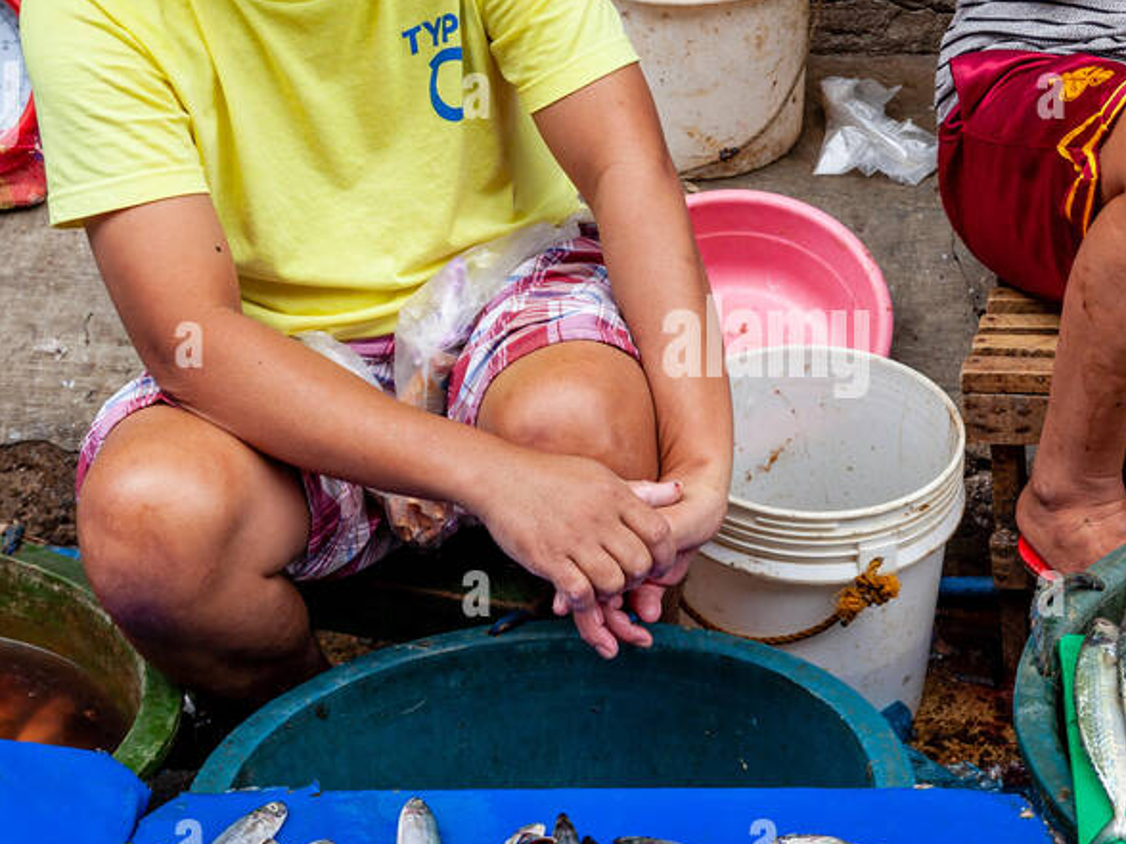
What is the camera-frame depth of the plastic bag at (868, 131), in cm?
485.9
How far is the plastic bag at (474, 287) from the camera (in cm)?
309.2
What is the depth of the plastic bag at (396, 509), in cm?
302.1
